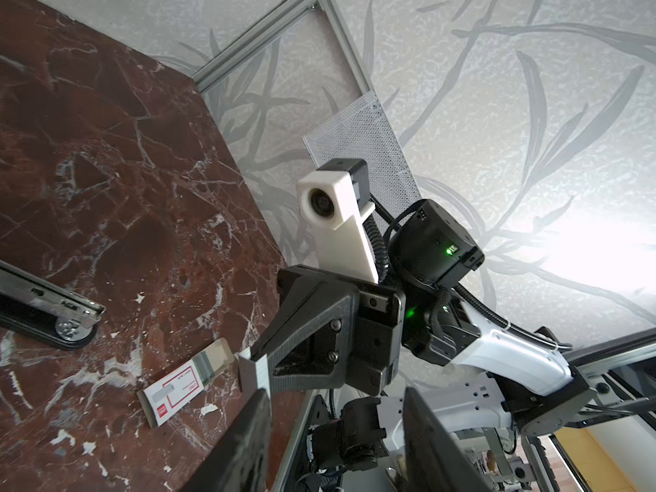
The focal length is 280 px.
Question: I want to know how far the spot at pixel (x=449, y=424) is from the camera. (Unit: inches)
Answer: It's 16.5 in away.

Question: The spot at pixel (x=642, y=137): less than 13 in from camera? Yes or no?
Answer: no

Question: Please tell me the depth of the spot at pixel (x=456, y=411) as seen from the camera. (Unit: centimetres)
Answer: Its depth is about 41.5 cm.

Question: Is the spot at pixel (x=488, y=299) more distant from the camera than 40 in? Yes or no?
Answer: no

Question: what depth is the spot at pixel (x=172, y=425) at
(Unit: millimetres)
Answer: Looks like 316 mm.

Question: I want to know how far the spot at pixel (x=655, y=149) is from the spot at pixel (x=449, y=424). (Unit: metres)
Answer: approx 0.700 m

